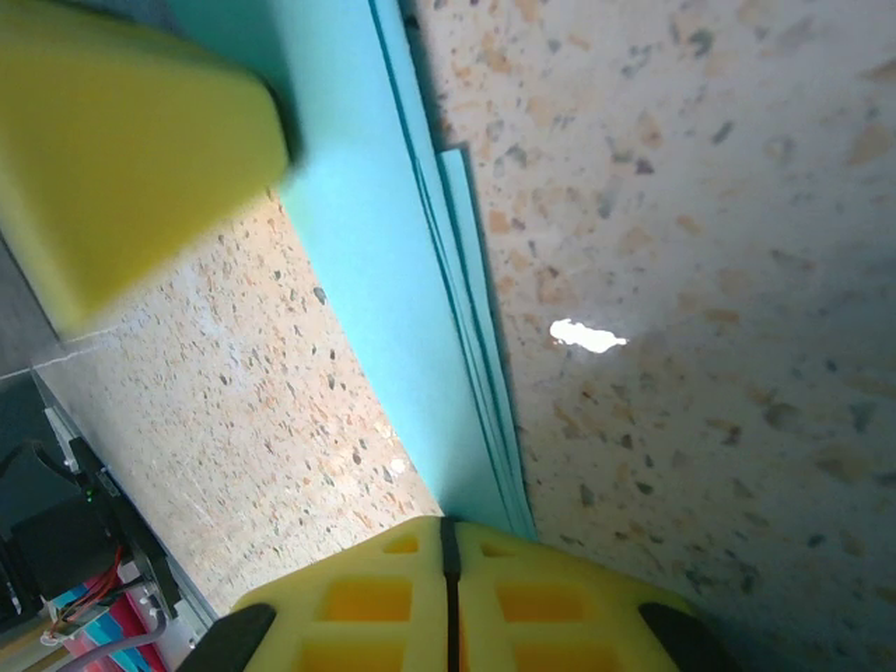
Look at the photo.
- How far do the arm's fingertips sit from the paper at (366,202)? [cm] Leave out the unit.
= 5.8
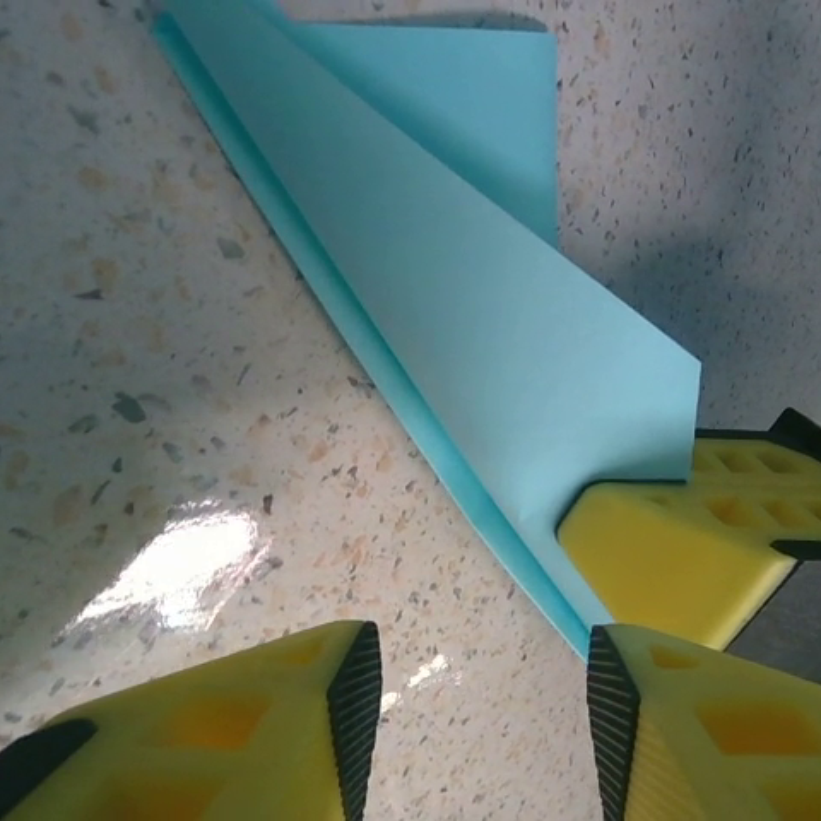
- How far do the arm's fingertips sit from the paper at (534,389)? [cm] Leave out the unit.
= 4.6
